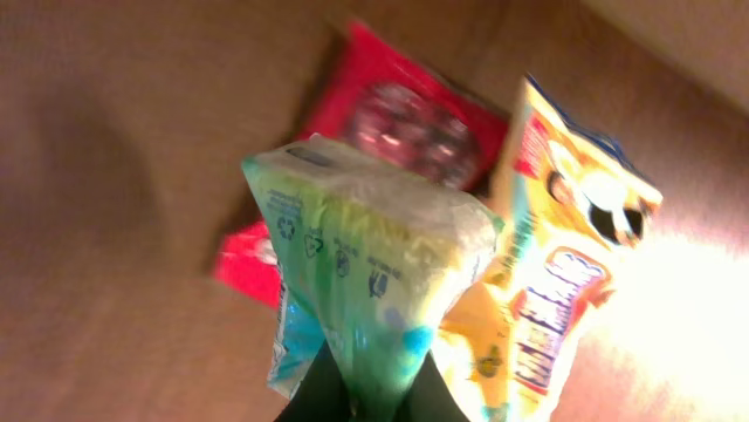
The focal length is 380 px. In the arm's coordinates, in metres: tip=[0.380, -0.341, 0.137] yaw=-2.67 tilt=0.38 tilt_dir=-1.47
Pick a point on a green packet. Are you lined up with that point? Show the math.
Green packet: at (383, 238)
Spot straight below the gripper: (370, 349)
Offset right in the picture ~ -0.002 m
Offset up in the picture ~ 0.032 m
Picture right, in the arm's axes = (cos(yaw), sin(yaw)) = (cos(-2.67), sin(-2.67)) = (-0.891, -0.454)
Picture up, in the arm's axes = (-sin(yaw), cos(yaw)) = (0.454, -0.891)
Move = offset right * picture right + offset up * picture up = -0.002 * (-0.891, -0.454) + 0.032 * (0.454, -0.891) = (0.016, -0.028) m
Goal = tip + move = (0.380, -0.341) + (0.016, -0.028) = (0.396, -0.369) m
Distance to move = sqrt(0.016**2 + (-0.028)**2) = 0.032 m
Lined up (within 0.02 m)? 0.032 >= 0.02, so no
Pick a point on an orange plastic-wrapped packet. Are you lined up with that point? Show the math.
Orange plastic-wrapped packet: at (574, 199)
Spot straight below the gripper: (370, 349)
Offset right in the picture ~ 0.125 m
Offset up in the picture ~ 0.033 m
Picture right, in the arm's axes = (cos(yaw), sin(yaw)) = (cos(-2.67), sin(-2.67)) = (-0.891, -0.454)
Picture up, in the arm's axes = (-sin(yaw), cos(yaw)) = (0.454, -0.891)
Move = offset right * picture right + offset up * picture up = 0.125 * (-0.891, -0.454) + 0.033 * (0.454, -0.891) = (-0.096, -0.086) m
Goal = tip + move = (0.380, -0.341) + (-0.096, -0.086) = (0.284, -0.427) m
Distance to move = sqrt((-0.096)**2 + (-0.086)**2) = 0.129 m
Lined up (within 0.02 m)? 0.129 >= 0.02, so no
